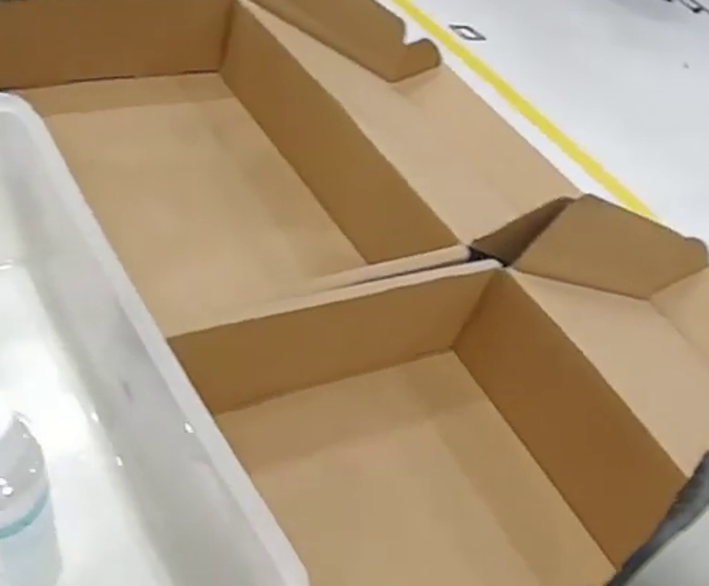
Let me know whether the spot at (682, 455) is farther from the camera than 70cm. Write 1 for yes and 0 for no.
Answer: 0
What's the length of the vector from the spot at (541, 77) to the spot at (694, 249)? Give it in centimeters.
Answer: 223.4cm.
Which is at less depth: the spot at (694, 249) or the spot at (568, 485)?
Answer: The spot at (568, 485).
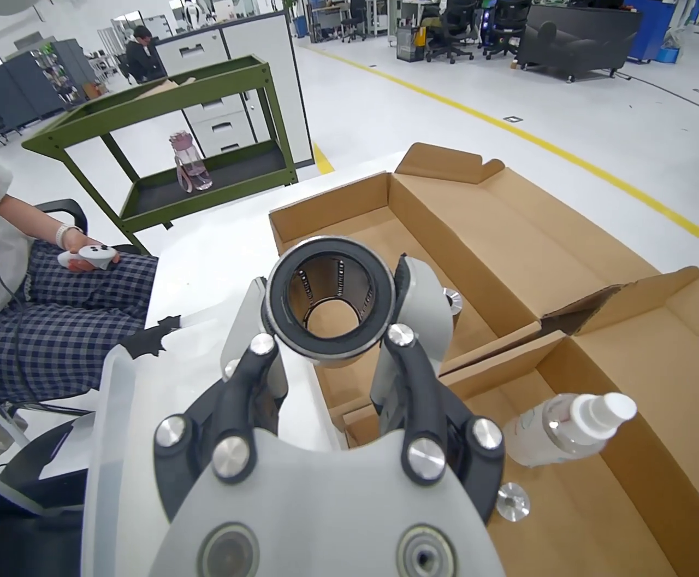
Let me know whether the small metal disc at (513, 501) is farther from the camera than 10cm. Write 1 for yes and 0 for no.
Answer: 1
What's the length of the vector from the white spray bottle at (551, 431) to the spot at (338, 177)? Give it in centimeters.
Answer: 54.1cm.
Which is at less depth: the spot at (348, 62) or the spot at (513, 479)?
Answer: The spot at (513, 479).
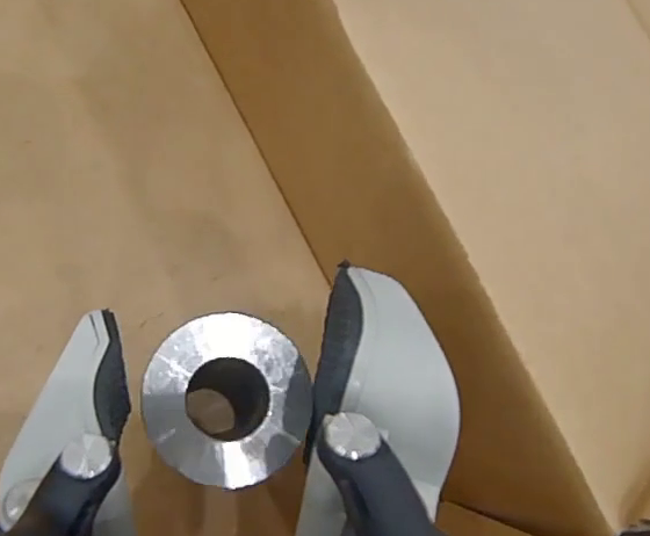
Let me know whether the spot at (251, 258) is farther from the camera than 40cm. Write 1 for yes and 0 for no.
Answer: 0
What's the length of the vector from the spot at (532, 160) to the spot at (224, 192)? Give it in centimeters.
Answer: 9.1cm.
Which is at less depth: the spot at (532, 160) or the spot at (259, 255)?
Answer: The spot at (532, 160).
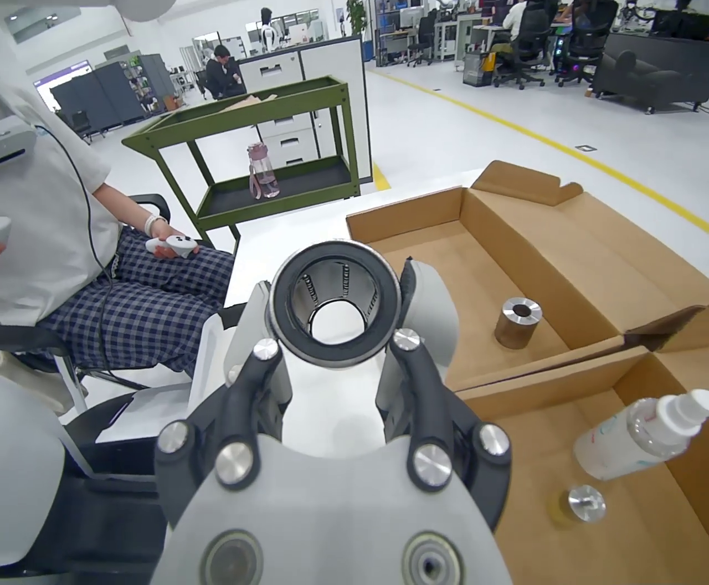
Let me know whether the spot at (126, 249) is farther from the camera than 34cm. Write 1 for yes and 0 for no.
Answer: 1
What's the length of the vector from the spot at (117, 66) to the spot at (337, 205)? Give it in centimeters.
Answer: 622.0cm.
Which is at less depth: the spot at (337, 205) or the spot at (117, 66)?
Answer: The spot at (337, 205).
